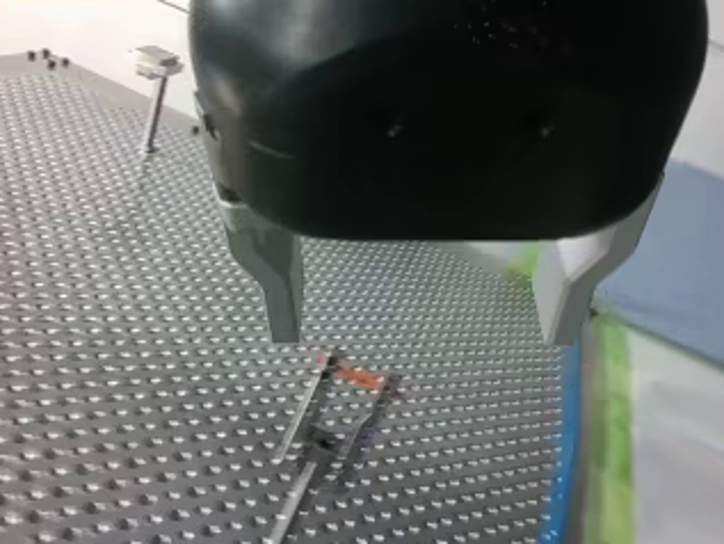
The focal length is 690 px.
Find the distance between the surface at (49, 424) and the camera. Roughly 41.0 cm.
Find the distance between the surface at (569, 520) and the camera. Roughly 50.4 cm.
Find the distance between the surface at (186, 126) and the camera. Roughly 91.1 cm.
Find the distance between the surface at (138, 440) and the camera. Roughly 42.3 cm.
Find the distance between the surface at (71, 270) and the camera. Roughly 54.9 cm.
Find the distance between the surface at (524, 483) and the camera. Roughly 51.9 cm.
